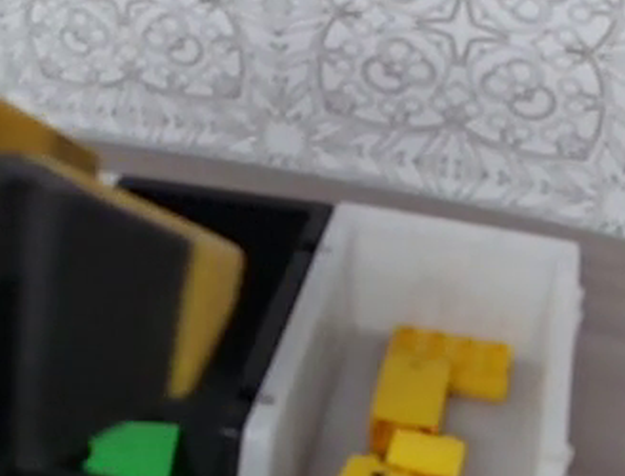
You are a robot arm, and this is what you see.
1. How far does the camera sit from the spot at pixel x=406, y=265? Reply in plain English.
Seen from the camera, the spot at pixel x=406, y=265 lies at a depth of 395 millimeters.
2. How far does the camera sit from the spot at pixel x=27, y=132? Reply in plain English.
Seen from the camera, the spot at pixel x=27, y=132 lies at a depth of 251 millimeters.
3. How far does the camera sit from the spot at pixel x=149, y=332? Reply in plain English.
Seen from the camera, the spot at pixel x=149, y=332 lies at a depth of 156 millimeters.
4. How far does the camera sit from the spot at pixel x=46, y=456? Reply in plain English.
Seen from the camera, the spot at pixel x=46, y=456 lies at a depth of 149 millimeters.
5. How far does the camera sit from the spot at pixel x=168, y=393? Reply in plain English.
Seen from the camera, the spot at pixel x=168, y=393 lies at a depth of 164 millimeters.
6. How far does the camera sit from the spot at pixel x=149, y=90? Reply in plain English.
Seen from the camera, the spot at pixel x=149, y=90 lies at a depth of 593 millimeters.
